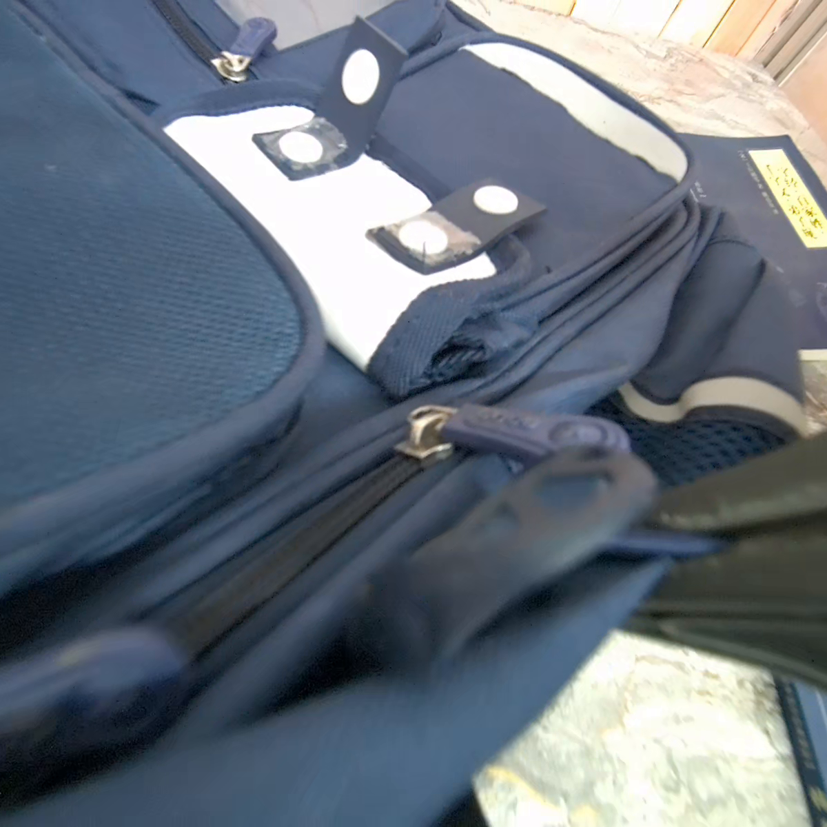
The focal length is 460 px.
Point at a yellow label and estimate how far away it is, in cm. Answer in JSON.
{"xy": [797, 202], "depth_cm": 34.8}
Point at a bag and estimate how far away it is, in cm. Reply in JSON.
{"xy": [84, 391], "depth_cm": 7.4}
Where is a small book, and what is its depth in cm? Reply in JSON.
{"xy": [755, 179], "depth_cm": 35.1}
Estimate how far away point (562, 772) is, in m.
0.156
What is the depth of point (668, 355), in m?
0.138
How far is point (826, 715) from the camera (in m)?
0.184
